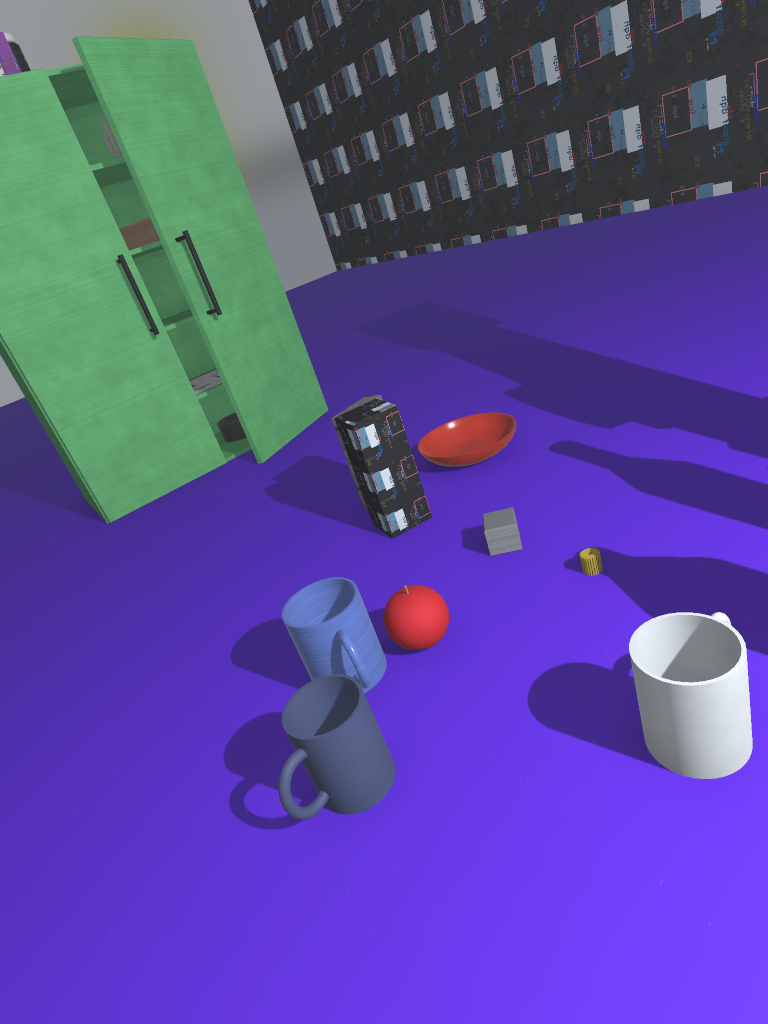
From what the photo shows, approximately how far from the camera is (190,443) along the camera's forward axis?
4.857ft

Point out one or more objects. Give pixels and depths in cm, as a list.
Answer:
- gear (591, 561): 71.7 cm

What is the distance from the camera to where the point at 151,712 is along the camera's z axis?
75.9 centimetres

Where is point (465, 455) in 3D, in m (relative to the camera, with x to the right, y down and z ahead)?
(0.135, -0.094, 1.038)

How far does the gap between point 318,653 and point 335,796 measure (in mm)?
148

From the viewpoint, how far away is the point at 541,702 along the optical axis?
23.10 inches

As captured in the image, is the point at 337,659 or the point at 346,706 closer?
the point at 346,706

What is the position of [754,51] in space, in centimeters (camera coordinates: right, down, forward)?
(141.8, -176.2, 239.2)

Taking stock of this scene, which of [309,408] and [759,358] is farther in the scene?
[309,408]

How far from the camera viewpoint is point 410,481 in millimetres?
934

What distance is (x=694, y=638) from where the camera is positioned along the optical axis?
19.68 inches

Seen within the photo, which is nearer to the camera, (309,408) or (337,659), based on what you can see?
(337,659)

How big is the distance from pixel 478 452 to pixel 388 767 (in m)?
0.60

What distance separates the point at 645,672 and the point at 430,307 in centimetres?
228.3

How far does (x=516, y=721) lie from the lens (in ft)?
1.89

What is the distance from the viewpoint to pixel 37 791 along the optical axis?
0.70 metres

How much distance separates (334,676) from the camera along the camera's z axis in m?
0.56

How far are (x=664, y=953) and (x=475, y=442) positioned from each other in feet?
2.88
